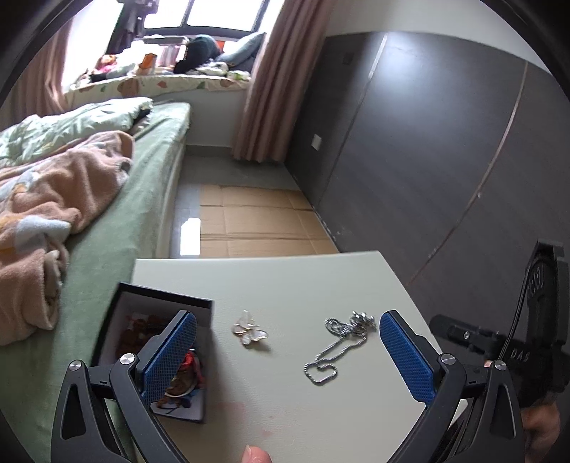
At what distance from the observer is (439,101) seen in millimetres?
499

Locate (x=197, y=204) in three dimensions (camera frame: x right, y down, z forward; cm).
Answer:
(-47.9, -23.0, 109.1)

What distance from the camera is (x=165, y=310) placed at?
19.2 cm

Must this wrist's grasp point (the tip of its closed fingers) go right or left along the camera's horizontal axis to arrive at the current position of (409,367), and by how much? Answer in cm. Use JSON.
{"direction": "right", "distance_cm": 5.2}

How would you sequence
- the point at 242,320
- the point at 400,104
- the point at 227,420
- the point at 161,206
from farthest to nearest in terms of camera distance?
the point at 400,104, the point at 161,206, the point at 242,320, the point at 227,420

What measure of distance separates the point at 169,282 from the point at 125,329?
0.092 m

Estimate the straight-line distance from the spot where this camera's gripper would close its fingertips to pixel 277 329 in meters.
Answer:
0.140

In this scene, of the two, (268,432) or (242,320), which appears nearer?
(268,432)

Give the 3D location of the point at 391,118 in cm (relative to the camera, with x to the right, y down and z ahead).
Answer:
(43.8, -53.9, 72.5)

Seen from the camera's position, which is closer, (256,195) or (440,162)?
(440,162)

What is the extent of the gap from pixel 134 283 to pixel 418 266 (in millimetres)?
798

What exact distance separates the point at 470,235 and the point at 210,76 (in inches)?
68.23

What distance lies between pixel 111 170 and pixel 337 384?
20.56 inches

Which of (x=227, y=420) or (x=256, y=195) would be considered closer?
(x=227, y=420)

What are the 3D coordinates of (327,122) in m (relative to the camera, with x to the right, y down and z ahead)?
(0.245, -0.758, 1.160)

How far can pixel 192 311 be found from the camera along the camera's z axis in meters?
0.196

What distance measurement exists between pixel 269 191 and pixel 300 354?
1.248 m

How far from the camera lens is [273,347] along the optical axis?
23.5 cm

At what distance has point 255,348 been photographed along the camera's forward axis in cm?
22.8

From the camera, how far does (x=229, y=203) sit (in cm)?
117.8

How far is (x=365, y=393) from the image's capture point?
21.2 centimetres

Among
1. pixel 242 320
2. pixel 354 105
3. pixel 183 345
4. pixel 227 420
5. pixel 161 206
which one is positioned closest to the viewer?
pixel 183 345

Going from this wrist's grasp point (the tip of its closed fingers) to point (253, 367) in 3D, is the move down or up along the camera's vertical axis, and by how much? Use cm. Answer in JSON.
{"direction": "down", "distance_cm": 9.5}

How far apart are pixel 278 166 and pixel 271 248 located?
0.963 metres

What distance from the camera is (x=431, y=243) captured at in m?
0.625

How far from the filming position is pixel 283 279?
1.030 feet

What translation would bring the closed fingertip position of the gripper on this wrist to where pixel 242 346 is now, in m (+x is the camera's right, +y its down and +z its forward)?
(-0.049, 0.075, 0.096)
